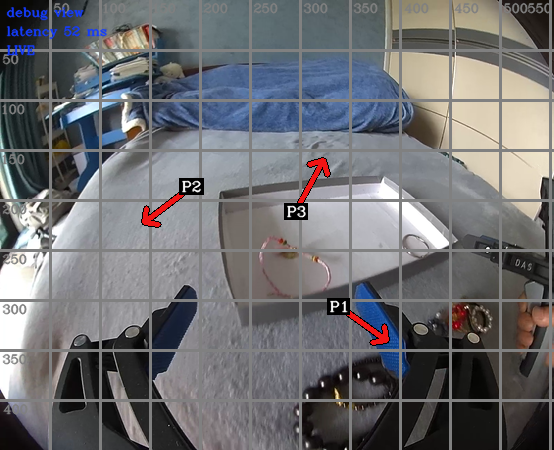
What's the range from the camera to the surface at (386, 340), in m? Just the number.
0.071
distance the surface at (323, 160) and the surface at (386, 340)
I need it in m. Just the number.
0.485
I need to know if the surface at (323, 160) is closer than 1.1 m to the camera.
yes
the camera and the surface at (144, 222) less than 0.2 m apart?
no
